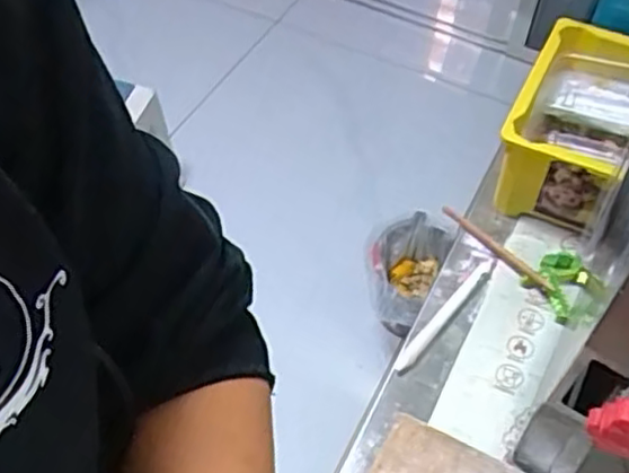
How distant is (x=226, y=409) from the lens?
1.074 ft

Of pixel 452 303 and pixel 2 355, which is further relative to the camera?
pixel 452 303

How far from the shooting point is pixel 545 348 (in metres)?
0.633

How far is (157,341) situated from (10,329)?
0.347 ft

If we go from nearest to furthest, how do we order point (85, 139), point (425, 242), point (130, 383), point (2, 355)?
point (2, 355) < point (85, 139) < point (130, 383) < point (425, 242)

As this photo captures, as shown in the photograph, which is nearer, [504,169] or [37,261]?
[37,261]

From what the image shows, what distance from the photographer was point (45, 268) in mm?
231

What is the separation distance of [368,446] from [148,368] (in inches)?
11.98

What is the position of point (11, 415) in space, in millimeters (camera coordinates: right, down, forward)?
(-87, 51, 221)

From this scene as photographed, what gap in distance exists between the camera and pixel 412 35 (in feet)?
6.456

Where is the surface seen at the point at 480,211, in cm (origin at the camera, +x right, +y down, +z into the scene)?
(16.2, -2.4, 73.1)

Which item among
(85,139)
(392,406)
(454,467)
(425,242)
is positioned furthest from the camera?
(425,242)

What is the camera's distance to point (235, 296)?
350mm

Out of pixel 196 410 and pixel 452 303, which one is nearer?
pixel 196 410

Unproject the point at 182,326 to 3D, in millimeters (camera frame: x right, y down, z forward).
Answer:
(-57, 39, 329)

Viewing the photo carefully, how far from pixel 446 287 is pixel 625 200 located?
30.8cm

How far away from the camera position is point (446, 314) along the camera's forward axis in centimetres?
65.0

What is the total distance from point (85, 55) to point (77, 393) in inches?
4.62

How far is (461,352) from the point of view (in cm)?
63.8

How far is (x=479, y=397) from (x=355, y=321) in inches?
33.21

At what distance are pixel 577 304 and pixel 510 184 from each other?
12.4 cm

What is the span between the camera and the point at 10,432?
8.80 inches

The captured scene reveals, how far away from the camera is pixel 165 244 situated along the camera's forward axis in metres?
0.320
